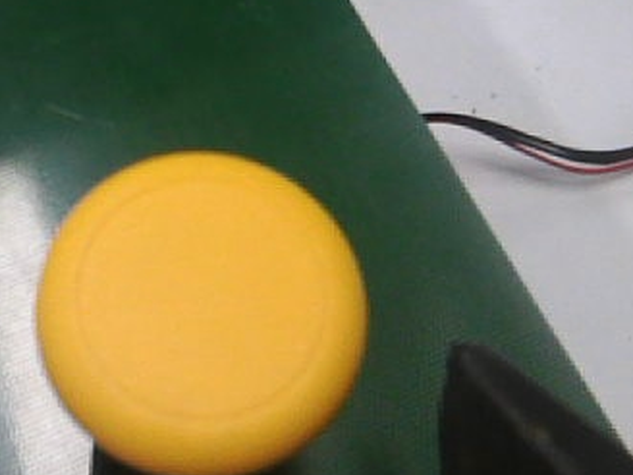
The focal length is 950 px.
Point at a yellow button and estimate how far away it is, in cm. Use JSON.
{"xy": [203, 302], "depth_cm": 11.0}
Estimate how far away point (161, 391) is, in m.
0.105
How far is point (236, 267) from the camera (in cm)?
11.2
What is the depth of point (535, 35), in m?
0.302
